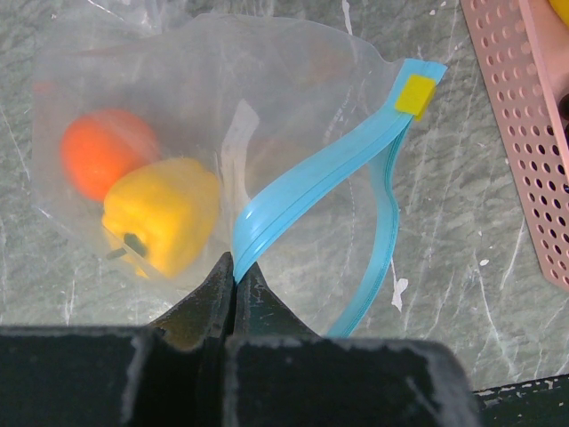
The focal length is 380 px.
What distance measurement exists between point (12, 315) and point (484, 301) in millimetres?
465

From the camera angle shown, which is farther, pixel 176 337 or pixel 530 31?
pixel 530 31

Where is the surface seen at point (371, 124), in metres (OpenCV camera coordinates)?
(0.031, -0.032, 0.140)

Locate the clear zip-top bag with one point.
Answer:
[291,107]

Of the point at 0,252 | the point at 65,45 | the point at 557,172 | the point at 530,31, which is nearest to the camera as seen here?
the point at 530,31

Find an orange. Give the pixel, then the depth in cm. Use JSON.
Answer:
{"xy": [103, 160], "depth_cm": 26.6}

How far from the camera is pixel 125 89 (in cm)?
32.8

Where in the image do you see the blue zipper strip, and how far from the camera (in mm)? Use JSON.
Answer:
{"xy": [308, 182], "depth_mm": 117}

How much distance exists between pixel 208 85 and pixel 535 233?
1.046ft

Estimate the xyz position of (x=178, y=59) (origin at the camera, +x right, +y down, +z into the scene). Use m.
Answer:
(-0.092, -0.133, 0.325)

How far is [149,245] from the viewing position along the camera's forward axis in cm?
25.3

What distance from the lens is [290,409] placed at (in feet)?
0.10

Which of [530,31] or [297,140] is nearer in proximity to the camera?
[530,31]

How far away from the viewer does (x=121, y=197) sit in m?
0.25

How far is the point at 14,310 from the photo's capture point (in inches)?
14.22

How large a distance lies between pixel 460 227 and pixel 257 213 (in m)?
0.30

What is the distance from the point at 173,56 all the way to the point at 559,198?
1.069 feet

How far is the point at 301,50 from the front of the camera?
32.9 centimetres

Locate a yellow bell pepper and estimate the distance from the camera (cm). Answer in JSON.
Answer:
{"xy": [160, 214], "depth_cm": 24.8}

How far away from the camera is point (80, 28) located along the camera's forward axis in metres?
0.32

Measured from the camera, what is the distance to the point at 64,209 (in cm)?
34.5
